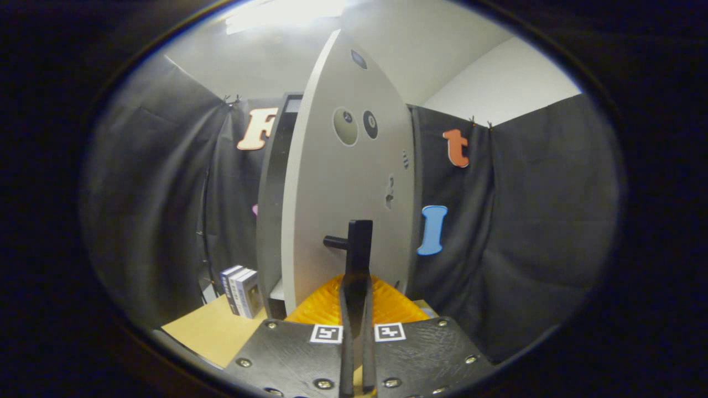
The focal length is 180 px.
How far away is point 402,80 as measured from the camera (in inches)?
70.75

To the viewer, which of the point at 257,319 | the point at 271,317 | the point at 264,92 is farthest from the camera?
the point at 264,92

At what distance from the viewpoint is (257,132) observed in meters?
0.847

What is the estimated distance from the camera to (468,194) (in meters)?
0.966

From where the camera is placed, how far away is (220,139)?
810mm

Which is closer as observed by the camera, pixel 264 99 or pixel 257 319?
pixel 257 319

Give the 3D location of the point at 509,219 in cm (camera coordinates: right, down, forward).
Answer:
(89.7, 8.8, 79.4)

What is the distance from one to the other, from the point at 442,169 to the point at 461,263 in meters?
0.693

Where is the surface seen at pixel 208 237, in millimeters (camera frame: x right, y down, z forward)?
(-892, 214, 794)

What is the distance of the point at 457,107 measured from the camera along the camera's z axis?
153.8 centimetres

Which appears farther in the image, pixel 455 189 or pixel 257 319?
pixel 455 189

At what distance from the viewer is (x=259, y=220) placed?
362mm

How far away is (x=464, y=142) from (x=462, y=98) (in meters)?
1.134

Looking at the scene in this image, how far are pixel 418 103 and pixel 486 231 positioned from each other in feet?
8.133

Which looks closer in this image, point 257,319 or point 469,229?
point 257,319

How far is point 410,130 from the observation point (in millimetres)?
426

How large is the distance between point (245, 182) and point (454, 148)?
1.228 meters

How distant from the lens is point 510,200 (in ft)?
2.629

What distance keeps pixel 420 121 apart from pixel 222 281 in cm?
133.9

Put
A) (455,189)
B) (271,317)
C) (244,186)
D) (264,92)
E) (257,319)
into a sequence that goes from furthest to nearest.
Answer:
(264,92) → (455,189) → (244,186) → (257,319) → (271,317)

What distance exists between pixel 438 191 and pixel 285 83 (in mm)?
2140

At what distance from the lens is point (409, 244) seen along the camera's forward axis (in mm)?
424

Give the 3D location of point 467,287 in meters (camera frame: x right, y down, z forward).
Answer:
(0.785, 0.667, 1.004)
